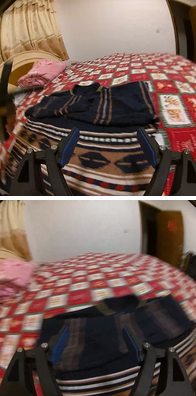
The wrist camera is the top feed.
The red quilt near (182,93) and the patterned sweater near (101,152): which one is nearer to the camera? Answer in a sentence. In this photo, of the red quilt near (182,93) and the patterned sweater near (101,152), the one closer to the camera is the patterned sweater.
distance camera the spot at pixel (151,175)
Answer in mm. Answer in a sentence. The spot at pixel (151,175) appears at a camera distance of 84 mm.
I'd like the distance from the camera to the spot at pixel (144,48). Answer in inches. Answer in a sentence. Along the camera's viewing axis, the spot at pixel (144,48) is 62.7 in out.
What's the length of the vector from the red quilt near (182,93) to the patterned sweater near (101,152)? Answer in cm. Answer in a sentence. The 3D distance between the red quilt near (182,93) and the patterned sweater near (101,152) comes to 32.1 cm.
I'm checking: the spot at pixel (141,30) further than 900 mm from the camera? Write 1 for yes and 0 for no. 1
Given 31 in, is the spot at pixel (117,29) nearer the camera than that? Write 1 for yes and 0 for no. 0
